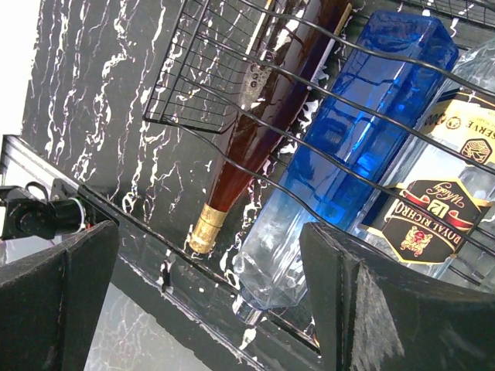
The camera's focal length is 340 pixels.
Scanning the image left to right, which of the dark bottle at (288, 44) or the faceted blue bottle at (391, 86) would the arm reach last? the faceted blue bottle
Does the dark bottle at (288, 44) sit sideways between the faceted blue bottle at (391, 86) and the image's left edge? yes
